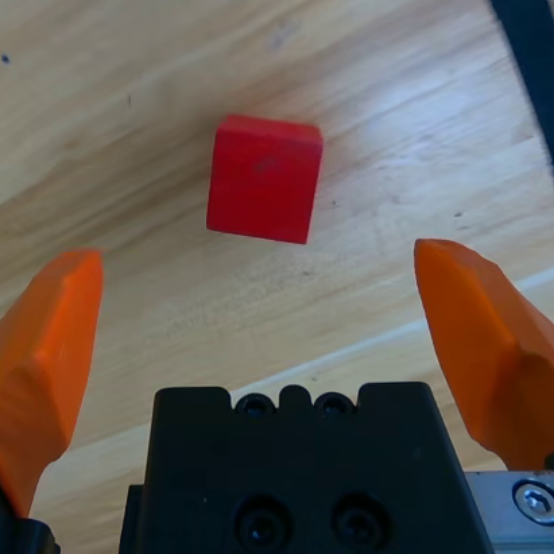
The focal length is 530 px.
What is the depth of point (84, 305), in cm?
12.0
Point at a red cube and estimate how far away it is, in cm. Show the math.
Pixel: (264, 177)
Edge pixels: (211, 170), (315, 186)
Size in pixels = √((315 - 211)² + (186 - 170)²) = 105 px
True size ≈ 3.9 cm
Distance = focal length · true size / size in pixels = 530 · 3.9 / 105 = 19.7 cm
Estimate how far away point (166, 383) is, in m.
0.281
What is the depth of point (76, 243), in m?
0.261
